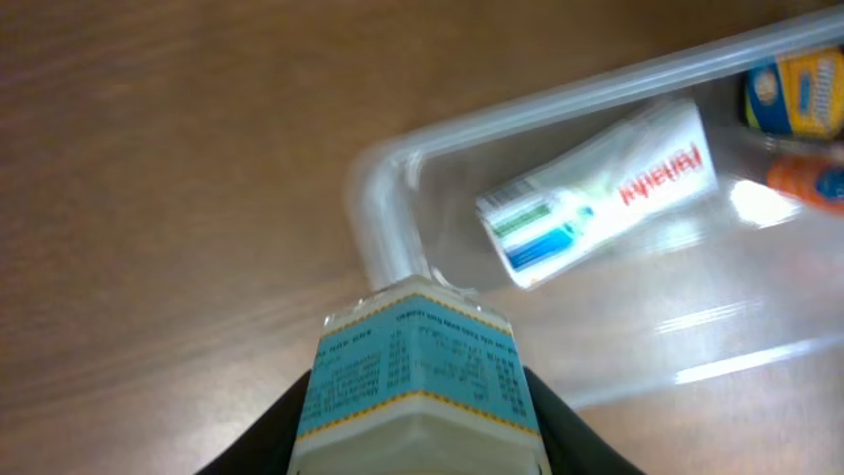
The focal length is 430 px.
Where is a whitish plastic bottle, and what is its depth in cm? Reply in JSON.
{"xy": [417, 409], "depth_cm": 6.3}
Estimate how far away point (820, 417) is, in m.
0.33
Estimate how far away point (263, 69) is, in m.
0.23
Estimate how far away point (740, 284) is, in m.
0.29
